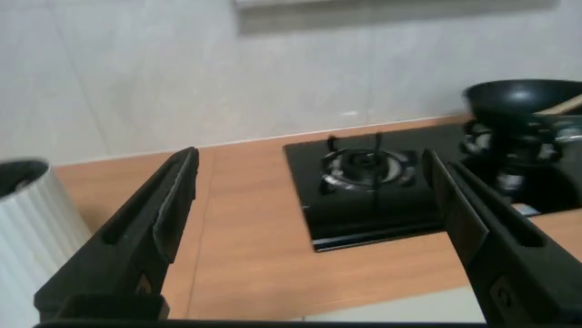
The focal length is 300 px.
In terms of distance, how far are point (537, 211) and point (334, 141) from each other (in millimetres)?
437

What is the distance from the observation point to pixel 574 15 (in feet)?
2.87

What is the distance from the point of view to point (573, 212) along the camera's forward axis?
0.51 metres

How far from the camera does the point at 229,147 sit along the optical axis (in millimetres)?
833

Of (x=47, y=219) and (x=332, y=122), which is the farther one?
(x=332, y=122)

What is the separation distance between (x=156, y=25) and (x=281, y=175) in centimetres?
49.4

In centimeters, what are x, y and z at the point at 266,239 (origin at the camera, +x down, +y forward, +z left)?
(13.1, 50.1, 3.7)

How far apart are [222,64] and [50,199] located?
557 mm

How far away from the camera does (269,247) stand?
484 millimetres

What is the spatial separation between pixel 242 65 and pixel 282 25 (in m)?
0.15

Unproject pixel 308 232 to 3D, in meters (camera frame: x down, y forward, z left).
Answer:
(0.122, 0.508, -0.034)

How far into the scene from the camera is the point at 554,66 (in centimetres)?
96.5

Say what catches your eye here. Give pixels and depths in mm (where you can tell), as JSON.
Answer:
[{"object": "dark wok", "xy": [523, 96]}, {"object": "holder", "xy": [26, 228], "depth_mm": 348}, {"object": "stove", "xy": [373, 182], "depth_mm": 619}]

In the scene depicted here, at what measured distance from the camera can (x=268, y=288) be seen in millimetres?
417

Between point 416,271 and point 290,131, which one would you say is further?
point 290,131

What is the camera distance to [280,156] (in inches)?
30.07

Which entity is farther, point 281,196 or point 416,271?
point 281,196

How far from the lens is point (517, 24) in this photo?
0.86 metres
